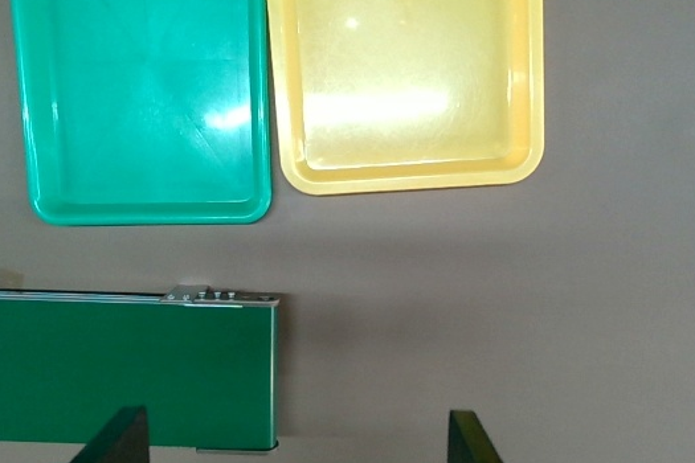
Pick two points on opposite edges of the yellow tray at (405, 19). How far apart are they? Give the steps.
Actual span ≈ 26.4 cm
Edges: (272, 55), (541, 51)
Span in the image = √((541 - 272)² + (55 - 51)²) = 269 px
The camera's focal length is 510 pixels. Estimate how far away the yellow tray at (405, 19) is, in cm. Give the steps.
Depth = focal length × actual span / span in the image = 510 × 26.4 / 269 = 50.1 cm
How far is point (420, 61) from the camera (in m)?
0.53
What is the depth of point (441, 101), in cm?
53.0
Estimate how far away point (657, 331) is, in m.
0.56
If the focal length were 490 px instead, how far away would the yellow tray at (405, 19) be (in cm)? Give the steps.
Depth = focal length × actual span / span in the image = 490 × 26.4 / 269 = 48.1 cm
